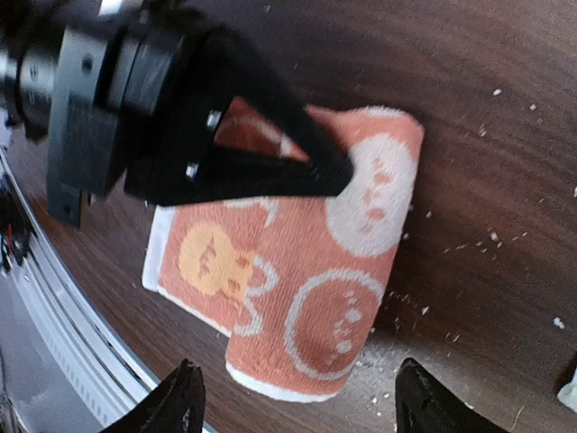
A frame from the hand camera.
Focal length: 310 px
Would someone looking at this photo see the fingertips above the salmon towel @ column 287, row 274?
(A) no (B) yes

A

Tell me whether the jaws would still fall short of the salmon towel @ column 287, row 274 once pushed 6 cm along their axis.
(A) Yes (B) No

B

